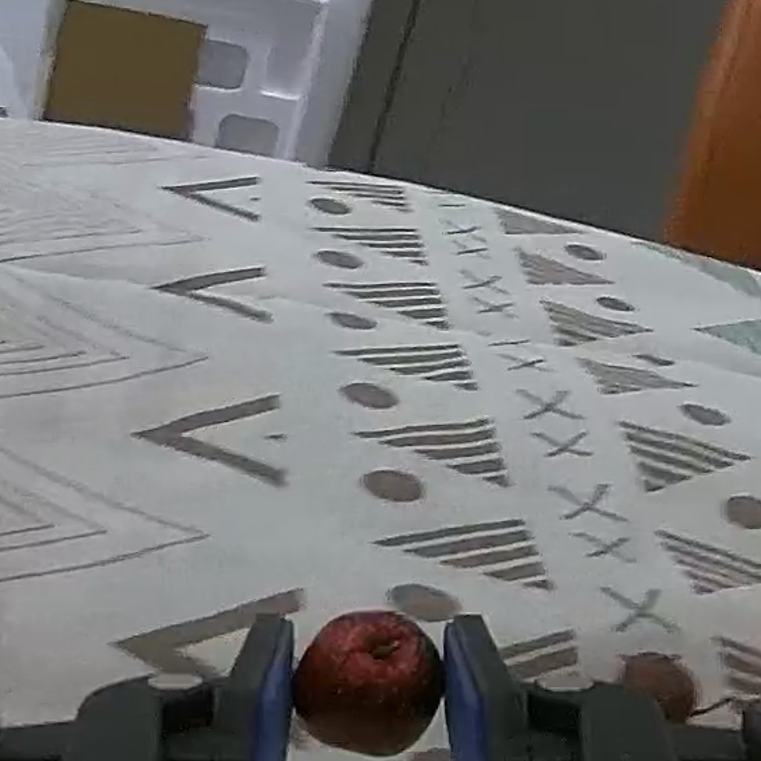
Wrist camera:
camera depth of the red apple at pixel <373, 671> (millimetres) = 131
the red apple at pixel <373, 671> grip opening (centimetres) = 2
